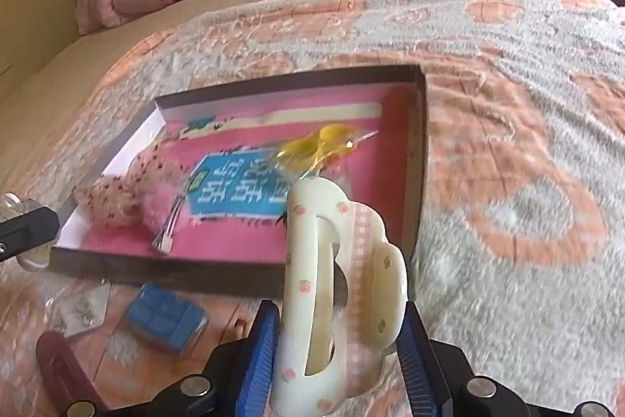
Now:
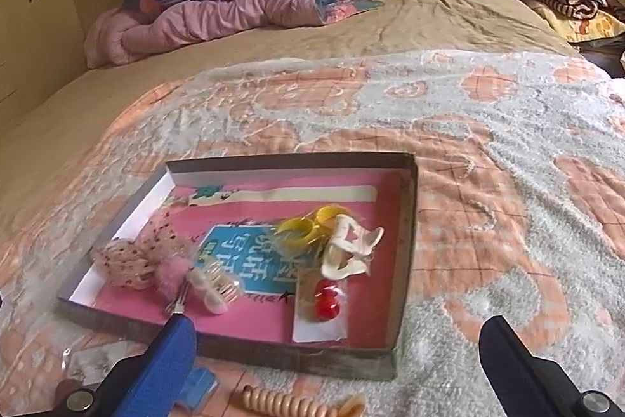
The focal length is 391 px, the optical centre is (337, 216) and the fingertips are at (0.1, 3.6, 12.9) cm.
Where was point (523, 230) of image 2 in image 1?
[546, 140]
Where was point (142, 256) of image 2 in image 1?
[127, 191]
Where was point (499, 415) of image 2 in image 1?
[540, 342]
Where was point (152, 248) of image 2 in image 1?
[138, 181]
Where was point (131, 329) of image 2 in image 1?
[115, 270]
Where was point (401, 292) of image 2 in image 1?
[415, 207]
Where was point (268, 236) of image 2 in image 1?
[264, 159]
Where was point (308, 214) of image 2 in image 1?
[307, 136]
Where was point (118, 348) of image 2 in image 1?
[100, 292]
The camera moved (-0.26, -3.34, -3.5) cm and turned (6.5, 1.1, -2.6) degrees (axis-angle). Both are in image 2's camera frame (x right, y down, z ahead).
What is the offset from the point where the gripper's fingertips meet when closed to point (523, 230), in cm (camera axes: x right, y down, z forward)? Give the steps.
Same point in image 1: (546, 140)
Lens distortion: too large to triangulate
Depth by eye ≈ 32.2 cm
Right of the camera ≈ 16.7 cm
Down from the camera ≈ 1.3 cm
From the fingertips = (right, down, depth) − fingertips = (16.7, 1.3, 32.2) − (0.1, 3.6, 12.9) = (16.6, -2.3, 19.3) cm
Between the fingers? no
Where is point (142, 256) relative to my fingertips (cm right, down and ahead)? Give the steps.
Same point in image 1: (127, 191)
Lens distortion: too large to triangulate
Depth by eye ≈ 32.8 cm
Right of the camera ≈ -18.0 cm
Down from the camera ≈ 3.8 cm
From the fingertips = (right, down, depth) − fingertips = (-18.0, 3.8, 32.8) − (0.1, 3.6, 12.9) = (-18.1, 0.2, 19.9) cm
Between the fingers? no
